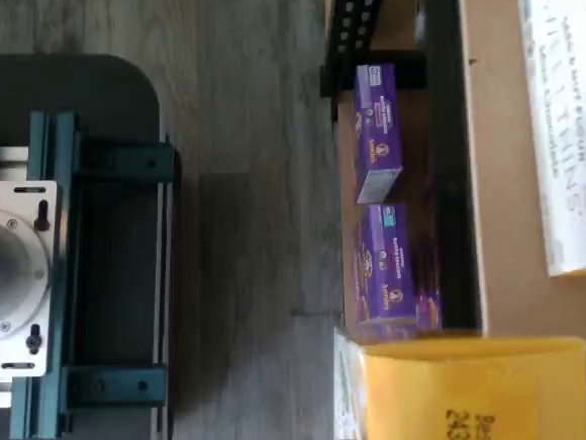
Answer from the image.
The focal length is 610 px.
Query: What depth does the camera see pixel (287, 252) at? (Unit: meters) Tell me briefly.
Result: The camera sees pixel (287, 252) at a depth of 1.01m.
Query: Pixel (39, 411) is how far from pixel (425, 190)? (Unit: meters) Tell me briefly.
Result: The direct distance between pixel (425, 190) and pixel (39, 411) works out to 0.63m.
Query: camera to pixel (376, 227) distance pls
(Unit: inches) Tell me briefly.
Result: Pixel (376, 227) lies at roughly 29in from the camera.
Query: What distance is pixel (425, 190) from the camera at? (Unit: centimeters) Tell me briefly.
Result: The z-distance from the camera to pixel (425, 190) is 96cm.
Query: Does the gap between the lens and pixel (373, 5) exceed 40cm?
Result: Yes
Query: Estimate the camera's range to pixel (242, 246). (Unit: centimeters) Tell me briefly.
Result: Looking through the camera, pixel (242, 246) is about 102cm away.
